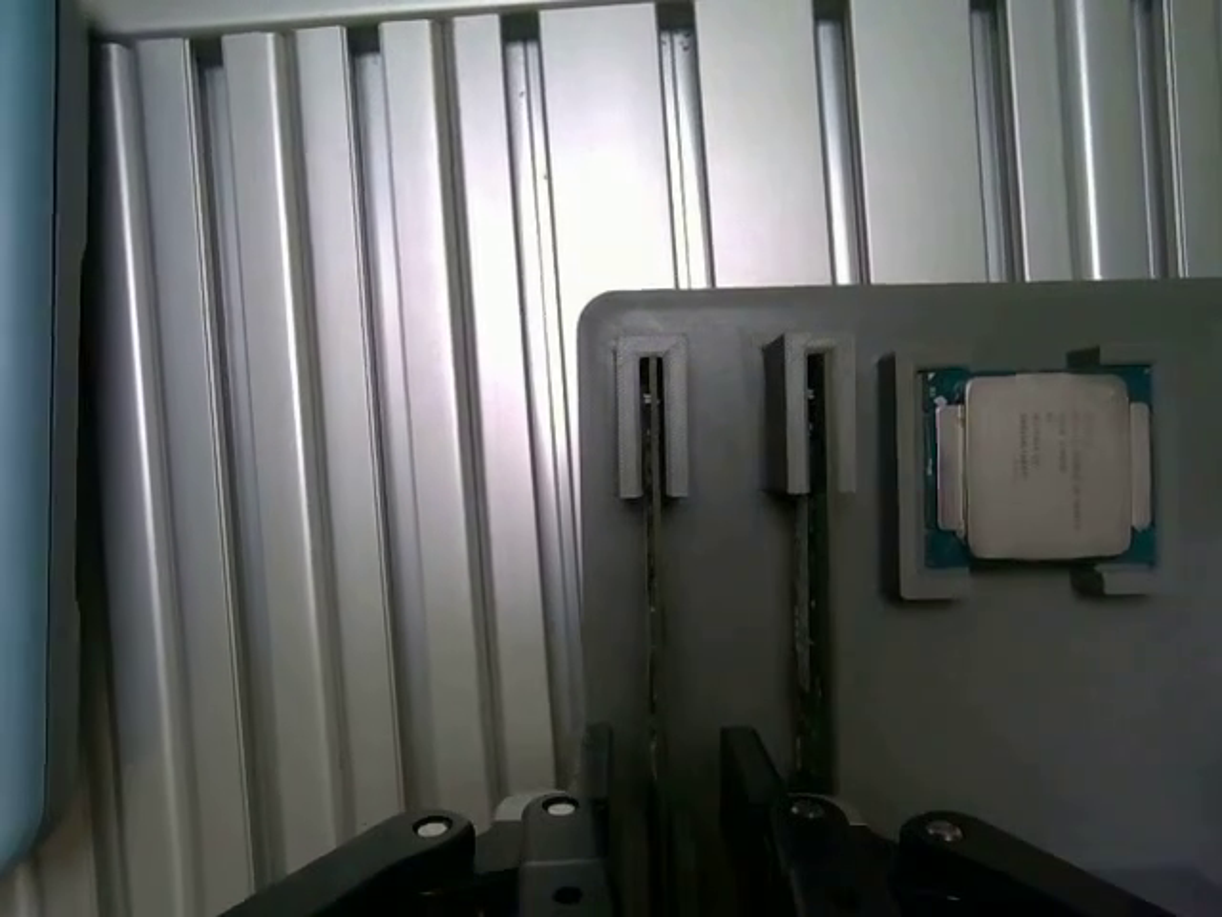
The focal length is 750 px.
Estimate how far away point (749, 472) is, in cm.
18.3
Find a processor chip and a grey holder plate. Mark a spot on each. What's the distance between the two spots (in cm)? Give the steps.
Processor chip: at (1041, 469), depth ≈ 16.9 cm
Grey holder plate: at (726, 671), depth ≈ 18.3 cm
Gap in the image plane ≈ 8.5 cm
Depth gap = 18.3 − 16.9 = 1.4 cm
Total distance = √(gap in the image plane² + depth gap²) = √(8.5² + 1.4²) = 8.6 cm
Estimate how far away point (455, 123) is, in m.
0.194
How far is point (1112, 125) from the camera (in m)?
0.191
